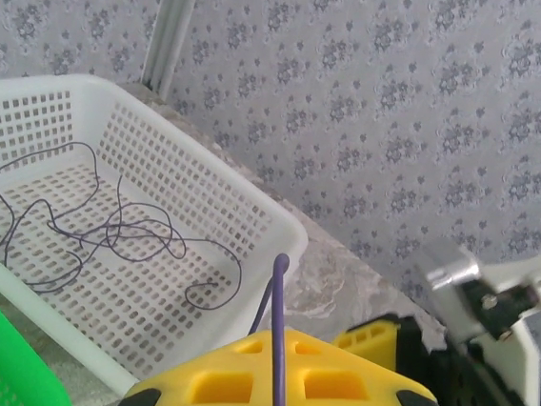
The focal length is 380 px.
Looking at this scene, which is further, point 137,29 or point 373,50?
point 137,29

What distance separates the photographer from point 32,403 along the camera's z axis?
210 mm

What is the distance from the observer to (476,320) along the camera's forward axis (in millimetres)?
168

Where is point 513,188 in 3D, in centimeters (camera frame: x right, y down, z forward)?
(35.5, -2.2, 53.9)

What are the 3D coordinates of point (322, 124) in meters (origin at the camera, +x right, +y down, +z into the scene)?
(0.090, -0.136, 0.650)

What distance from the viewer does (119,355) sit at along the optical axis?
33.6 cm

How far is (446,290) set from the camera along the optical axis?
17.0 cm

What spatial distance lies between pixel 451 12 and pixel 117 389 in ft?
1.887

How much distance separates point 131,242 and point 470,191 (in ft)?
1.612

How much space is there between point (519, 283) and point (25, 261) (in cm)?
40.1

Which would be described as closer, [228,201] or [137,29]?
[228,201]

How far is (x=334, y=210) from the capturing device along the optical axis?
27.38 inches

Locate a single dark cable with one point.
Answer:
(278, 344)

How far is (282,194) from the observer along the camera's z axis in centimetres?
73.9

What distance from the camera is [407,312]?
572mm

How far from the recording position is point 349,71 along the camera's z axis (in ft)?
1.962

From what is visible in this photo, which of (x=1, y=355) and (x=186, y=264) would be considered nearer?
(x=1, y=355)

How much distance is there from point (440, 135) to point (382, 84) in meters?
0.118
